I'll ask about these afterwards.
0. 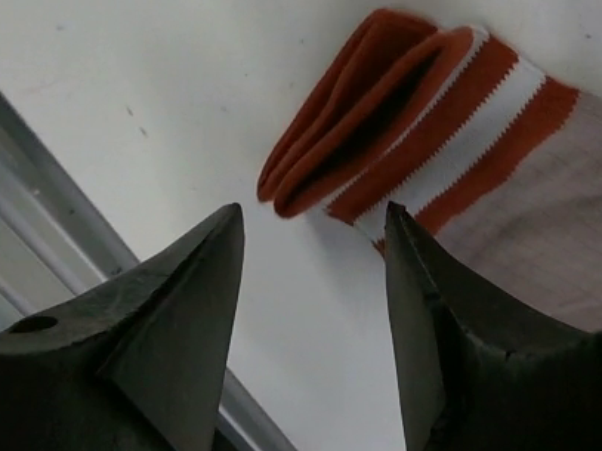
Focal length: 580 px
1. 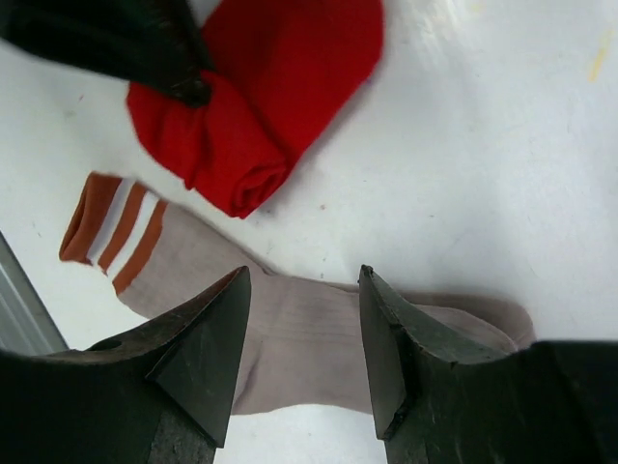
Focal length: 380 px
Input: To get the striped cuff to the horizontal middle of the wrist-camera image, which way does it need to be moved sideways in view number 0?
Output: left
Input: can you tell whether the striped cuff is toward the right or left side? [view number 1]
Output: left
